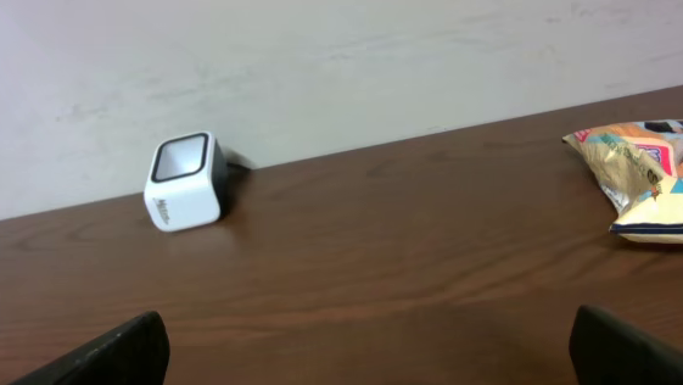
- How far is the snack bag @ (638,174) displaced sideways from the gripper fingers? Give it in centimeters. Roughly is fine.
= right 24
- What is the remaining forward travel for the fingers to reach the snack bag @ (638,174)? Give it in centimeters. Roughly is fine.
= 25
